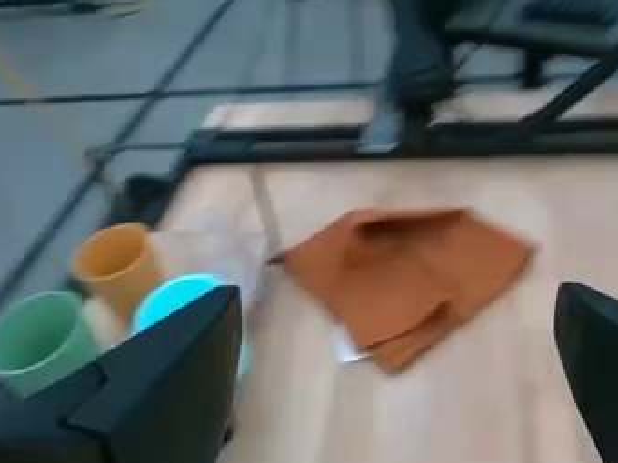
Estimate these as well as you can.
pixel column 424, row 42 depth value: 78.3 centimetres.
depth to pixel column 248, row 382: 63.6 centimetres.
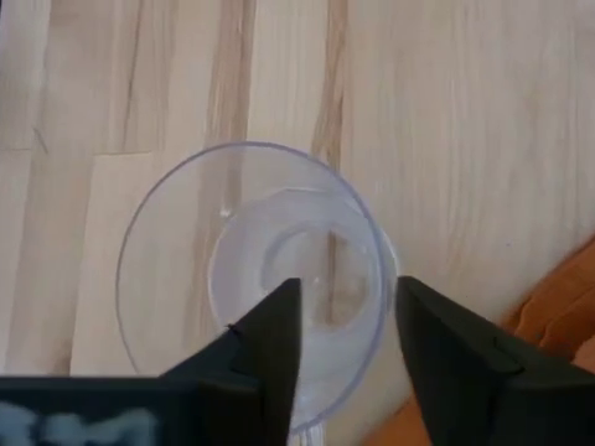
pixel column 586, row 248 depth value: 14.2 centimetres.
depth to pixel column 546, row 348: 13.8 centimetres.
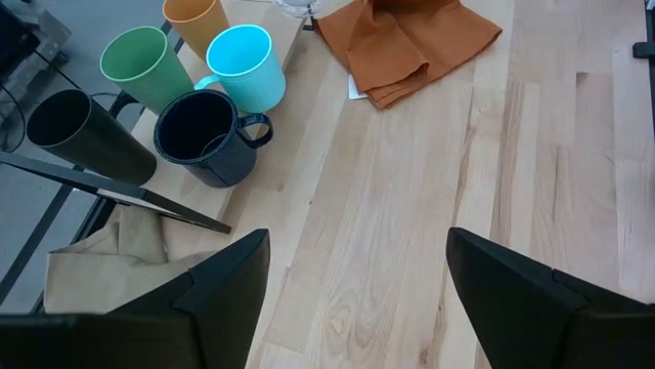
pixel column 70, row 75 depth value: 197.2 centimetres.
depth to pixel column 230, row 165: 40.4 centimetres.
